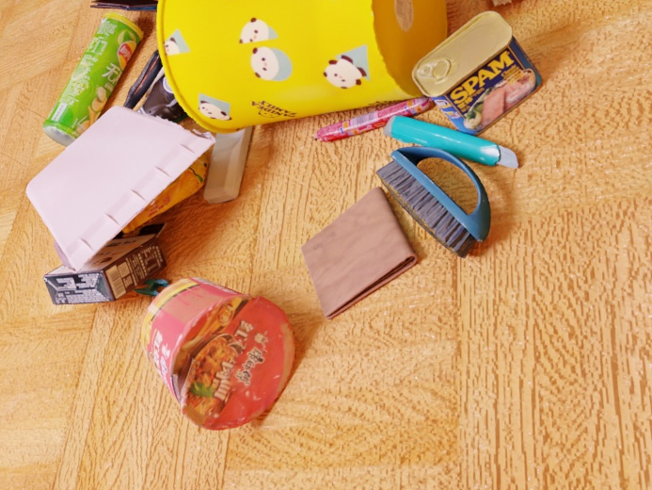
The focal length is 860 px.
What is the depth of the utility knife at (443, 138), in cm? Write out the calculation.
Opposite edges: (386, 124), (518, 160)
True span parallel to the image plane ≈ 13.9 cm
Apparent span = √((518 − 386)² + (160 − 124)²) = 137 px
Distance = focal length × true span / apparent span = 860 × 13.9 / 137 = 87.3 cm
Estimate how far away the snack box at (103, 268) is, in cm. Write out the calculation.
Opposite edges: (46, 285), (163, 225)
True span parallel to the image plane ≈ 16.4 cm
Apparent span = √((163 − 46)² + (285 − 225)²) = 131 px
Distance = focal length × true span / apparent span = 860 × 16.4 / 131 = 107.7 cm
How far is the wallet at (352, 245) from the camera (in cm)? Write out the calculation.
Opposite edges: (311, 281), (400, 224)
True span parallel to the image plane ≈ 10.8 cm
Apparent span = √((400 − 311)² + (281 − 224)²) = 106 px
Distance = focal length × true span / apparent span = 860 × 10.8 / 106 = 87.6 cm
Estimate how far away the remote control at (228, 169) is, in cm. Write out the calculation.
Opposite edges: (235, 132), (218, 203)
True span parallel to the image plane ≈ 9.2 cm
Apparent span = √((235 − 218)² + (203 − 132)²) = 73 px
Distance = focal length × true span / apparent span = 860 × 9.2 / 73 = 108.4 cm
